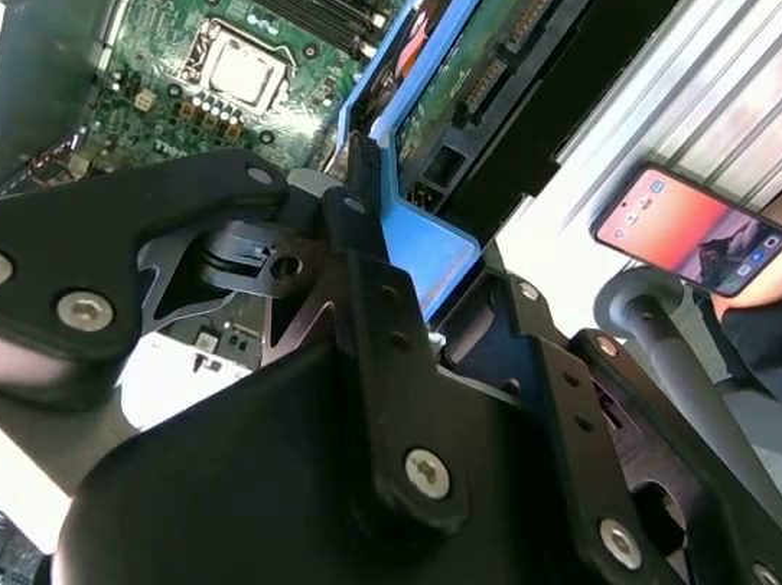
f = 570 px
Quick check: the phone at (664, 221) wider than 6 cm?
Yes
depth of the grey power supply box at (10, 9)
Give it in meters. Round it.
0.26 m.
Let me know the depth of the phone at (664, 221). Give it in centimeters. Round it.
About 47 cm from the camera.
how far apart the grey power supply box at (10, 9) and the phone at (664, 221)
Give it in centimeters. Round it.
I'd say 47 cm.
